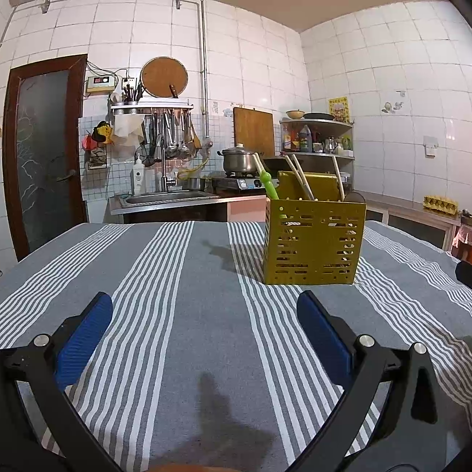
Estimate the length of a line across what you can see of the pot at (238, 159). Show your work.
Actual size ≈ 20.5 cm
Edge pixels: (223, 162), (253, 157)
Size in pixels = sqrt((253 - 223)^2 + (162 - 157)^2) = 30 px
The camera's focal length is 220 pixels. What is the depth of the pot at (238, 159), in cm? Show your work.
Distance from the camera = focal length * actual size / size in pixels = 220 * 20.5 / 30 = 150.3 cm
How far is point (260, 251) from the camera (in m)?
0.44
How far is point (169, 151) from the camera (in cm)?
147.0
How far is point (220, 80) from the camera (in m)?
1.59
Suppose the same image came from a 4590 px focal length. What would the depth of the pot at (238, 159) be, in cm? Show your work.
Distance from the camera = focal length * actual size / size in pixels = 4590 * 20.5 / 30 = 3136.5 cm
